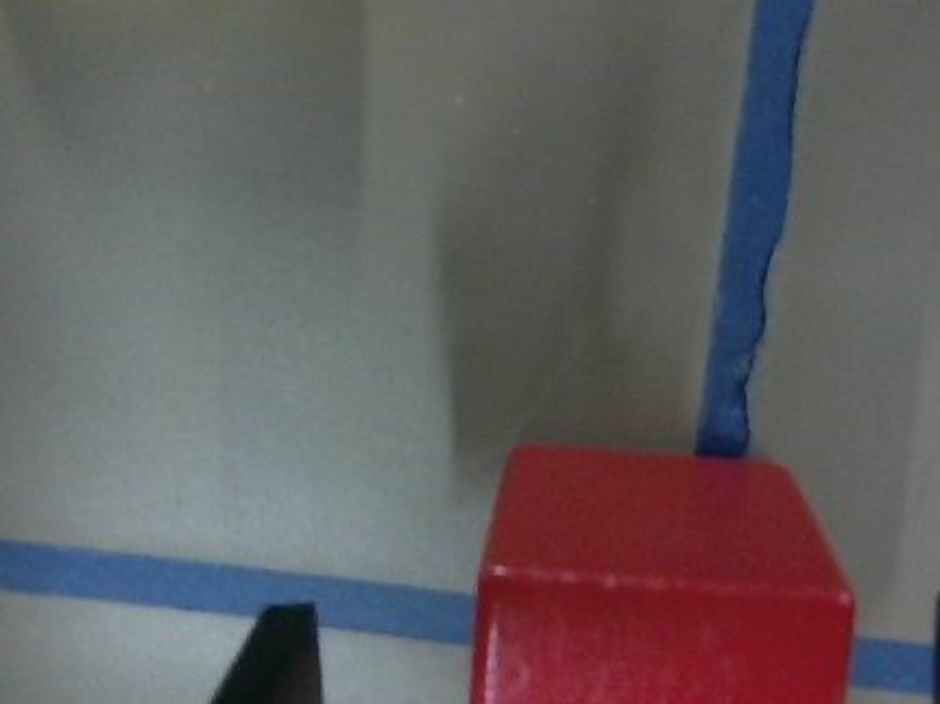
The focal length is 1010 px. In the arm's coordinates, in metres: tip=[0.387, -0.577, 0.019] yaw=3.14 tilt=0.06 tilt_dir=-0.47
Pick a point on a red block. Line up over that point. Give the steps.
Red block: at (659, 617)
Spot straight below the gripper: (619, 619)
Offset right in the image ≈ 0.005 m
Offset up in the image ≈ 0.013 m
Image right, in the arm's axes = (cos(yaw), sin(yaw)) = (cos(3.14), sin(3.14)) = (-1.000, 0.002)
Image up, in the arm's axes = (-sin(yaw), cos(yaw)) = (-0.002, -1.000)
Move = offset right × image right + offset up × image up = 0.005 × (-1.000, 0.002) + 0.013 × (-0.002, -1.000) = (-0.005, -0.013) m
Target = tip + move = (0.387, -0.577) + (-0.005, -0.013) = (0.382, -0.590) m
Length of the move = √((-0.005)² + (-0.013)²) = 0.014 m
Lined up before the move (within 0.02 m)? 0.014 < 0.02, so yes
